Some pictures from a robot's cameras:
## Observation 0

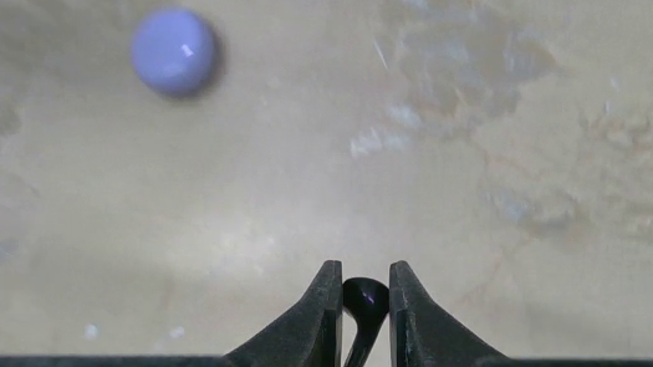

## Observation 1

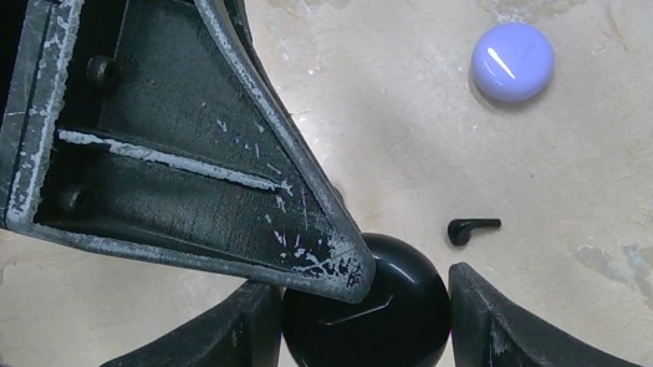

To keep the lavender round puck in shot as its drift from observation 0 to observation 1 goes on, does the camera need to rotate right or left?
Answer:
right
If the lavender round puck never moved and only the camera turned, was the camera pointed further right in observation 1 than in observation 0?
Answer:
no
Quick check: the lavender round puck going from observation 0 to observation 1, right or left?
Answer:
right
